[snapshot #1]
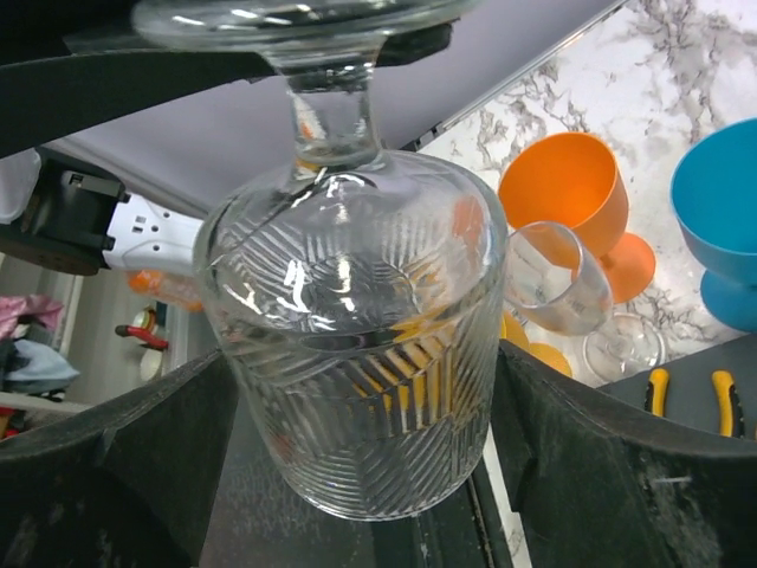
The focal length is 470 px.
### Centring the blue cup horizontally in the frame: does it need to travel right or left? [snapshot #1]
left

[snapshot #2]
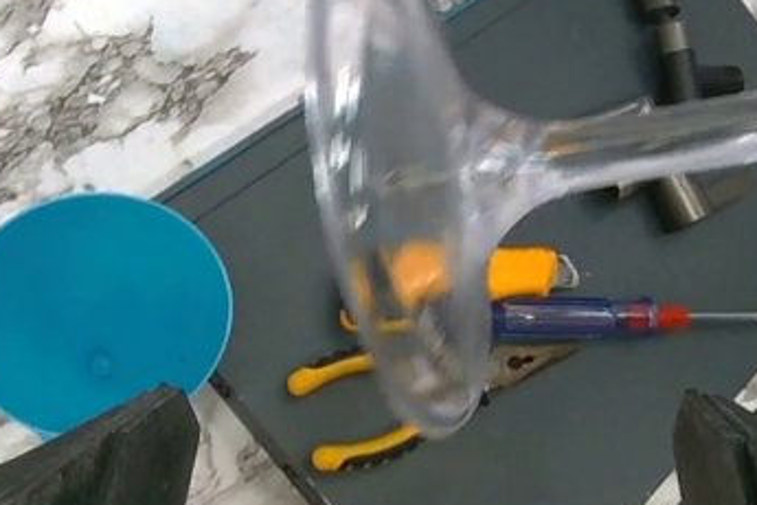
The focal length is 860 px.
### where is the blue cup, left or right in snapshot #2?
left

